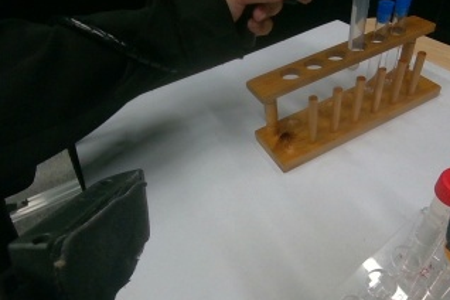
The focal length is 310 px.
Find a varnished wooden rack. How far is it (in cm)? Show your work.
Location: (296, 137)
Endpoints: (256, 130), (423, 60)
Apparent size = √((423 - 256)² + (130 - 60)²) = 181 px
Real size ≈ 20.8 cm
Depth = focal length × real size / apparent size = 310 × 20.8 / 181 = 35.6 cm
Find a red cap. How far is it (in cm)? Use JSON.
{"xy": [446, 187], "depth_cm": 15.7}
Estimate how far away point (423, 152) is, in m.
0.340
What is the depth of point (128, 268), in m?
0.075
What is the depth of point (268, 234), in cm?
29.0
